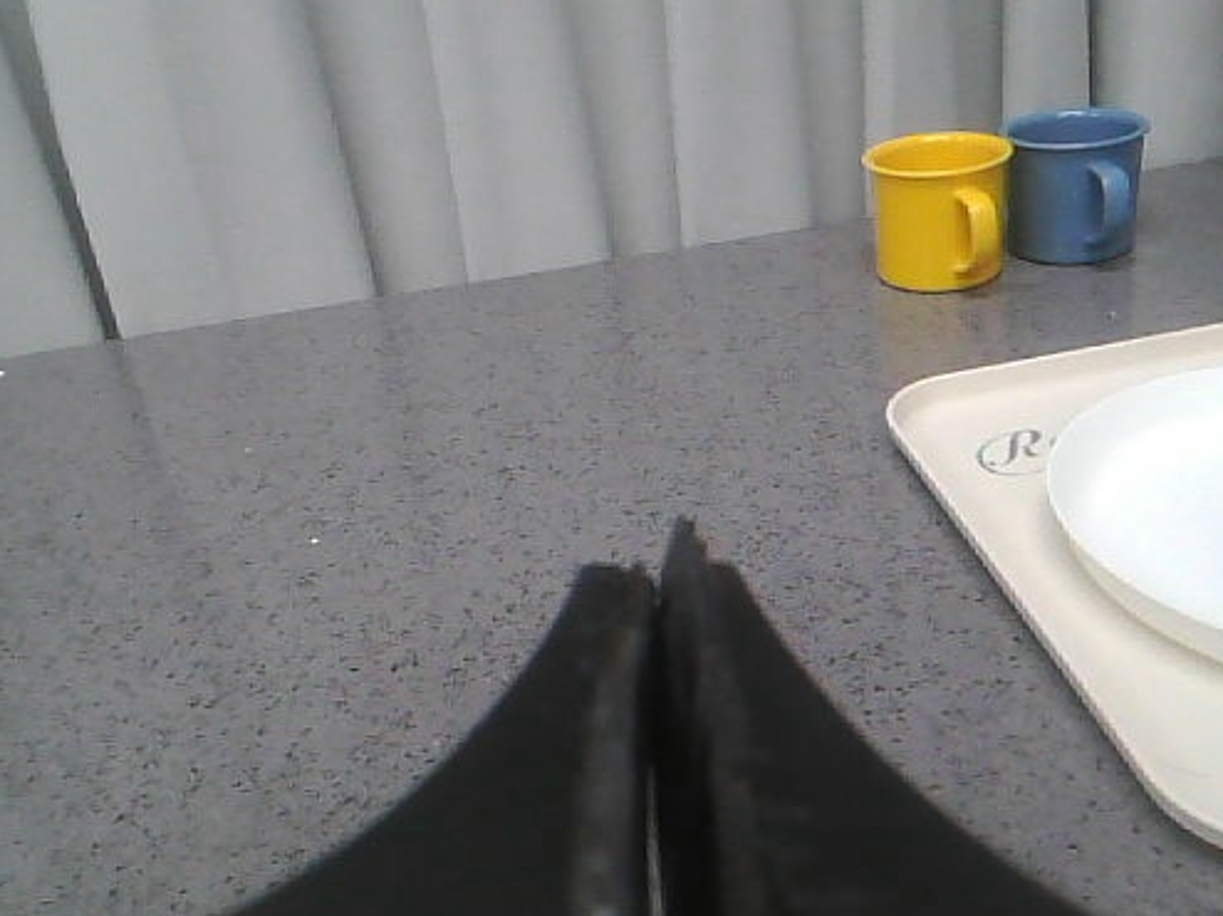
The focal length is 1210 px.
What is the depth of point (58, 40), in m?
0.66
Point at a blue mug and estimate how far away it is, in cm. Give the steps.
Pixel: (1075, 159)
Endpoints: (1011, 185), (1137, 185)
Size in the image = 1137 - 1011 = 126 px
Physical size ~ 6.3 cm
Distance from the camera = focal length * physical size / size in the image = 1210 * 6.3 / 126 = 60.5 cm
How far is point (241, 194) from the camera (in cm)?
70.8
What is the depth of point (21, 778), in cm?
38.0
